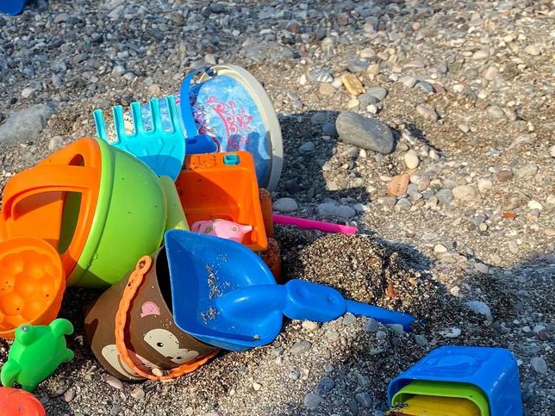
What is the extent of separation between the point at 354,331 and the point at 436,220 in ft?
2.70

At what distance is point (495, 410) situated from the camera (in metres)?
2.10

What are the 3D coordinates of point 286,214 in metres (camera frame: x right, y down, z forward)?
(0.03, 0.02, 3.20)

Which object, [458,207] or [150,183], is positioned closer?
[150,183]

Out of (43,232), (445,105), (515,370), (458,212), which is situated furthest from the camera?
(445,105)

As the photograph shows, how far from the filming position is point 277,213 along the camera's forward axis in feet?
10.5

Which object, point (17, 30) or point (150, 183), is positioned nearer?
point (150, 183)

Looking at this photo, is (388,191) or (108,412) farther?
(388,191)

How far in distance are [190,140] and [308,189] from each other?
0.55 meters

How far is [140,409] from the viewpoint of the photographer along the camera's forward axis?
7.96 ft

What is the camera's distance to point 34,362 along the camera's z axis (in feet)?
7.77

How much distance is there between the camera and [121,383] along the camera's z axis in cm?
250

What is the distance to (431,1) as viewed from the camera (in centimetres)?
435

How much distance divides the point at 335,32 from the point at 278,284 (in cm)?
189

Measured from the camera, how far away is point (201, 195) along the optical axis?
285 centimetres

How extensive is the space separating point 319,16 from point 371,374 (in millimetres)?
2247

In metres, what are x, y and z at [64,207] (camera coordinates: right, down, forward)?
(-0.57, 0.00, 2.73)

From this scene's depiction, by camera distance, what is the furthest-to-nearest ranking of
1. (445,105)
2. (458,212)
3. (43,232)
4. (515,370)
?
(445,105), (458,212), (43,232), (515,370)

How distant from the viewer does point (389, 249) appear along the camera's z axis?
112 inches

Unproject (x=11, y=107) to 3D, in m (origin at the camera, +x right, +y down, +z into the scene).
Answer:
(-0.99, -0.37, 3.82)

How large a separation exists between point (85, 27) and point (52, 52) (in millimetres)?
238

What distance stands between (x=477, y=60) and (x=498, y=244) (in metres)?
1.19

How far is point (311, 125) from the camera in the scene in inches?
145
